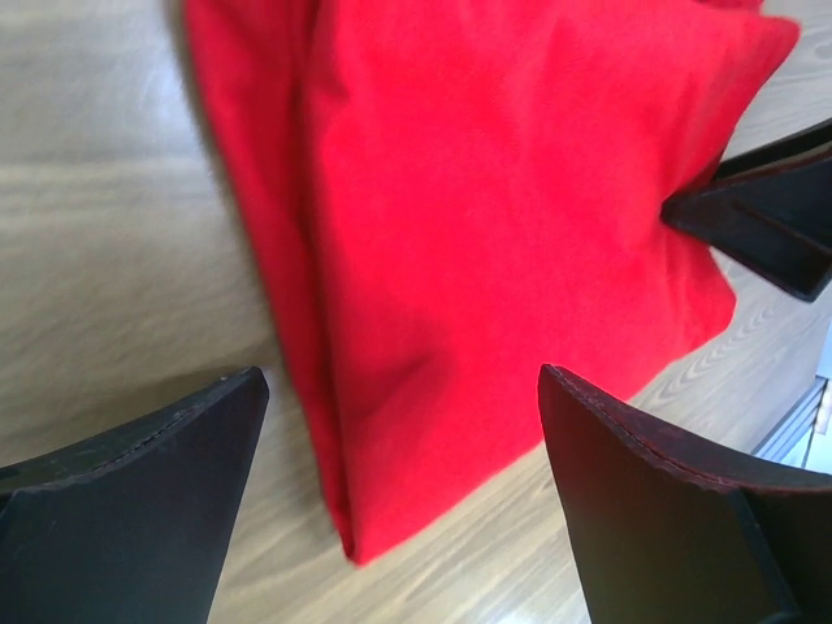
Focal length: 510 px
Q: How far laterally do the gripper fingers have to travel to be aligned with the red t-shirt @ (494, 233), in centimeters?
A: right: 3.2
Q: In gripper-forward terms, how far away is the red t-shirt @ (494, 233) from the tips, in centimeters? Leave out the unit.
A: 5.4
